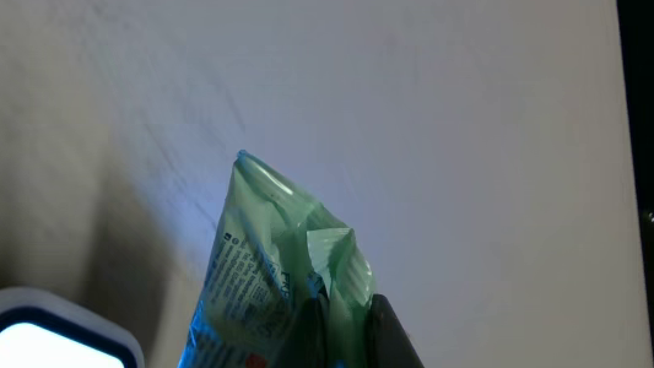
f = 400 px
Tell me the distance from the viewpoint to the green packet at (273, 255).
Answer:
about 4.2 inches
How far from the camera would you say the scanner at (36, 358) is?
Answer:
about 6.0 inches
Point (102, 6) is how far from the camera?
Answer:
about 6.3 inches
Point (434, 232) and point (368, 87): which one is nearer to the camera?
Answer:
point (368, 87)
